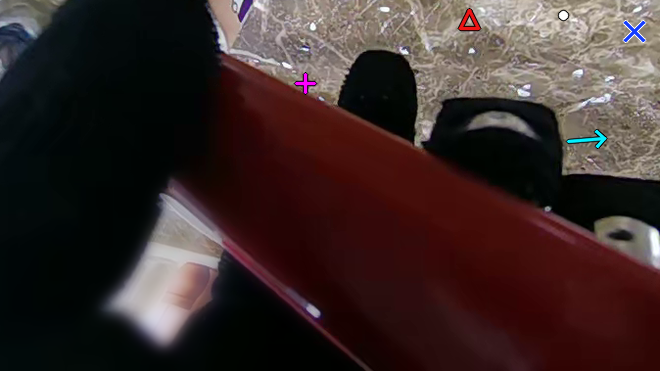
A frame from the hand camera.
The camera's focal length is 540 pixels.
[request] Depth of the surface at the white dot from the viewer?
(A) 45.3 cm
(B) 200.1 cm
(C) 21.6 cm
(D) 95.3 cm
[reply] (C)
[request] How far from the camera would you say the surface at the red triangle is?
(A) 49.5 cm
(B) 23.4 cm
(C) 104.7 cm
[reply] (B)
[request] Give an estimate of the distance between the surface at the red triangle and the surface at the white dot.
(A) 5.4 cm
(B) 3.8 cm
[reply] (B)
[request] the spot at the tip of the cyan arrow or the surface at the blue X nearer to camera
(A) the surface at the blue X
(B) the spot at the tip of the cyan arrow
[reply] (A)
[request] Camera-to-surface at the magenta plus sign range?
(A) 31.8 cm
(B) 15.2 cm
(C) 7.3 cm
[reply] (A)
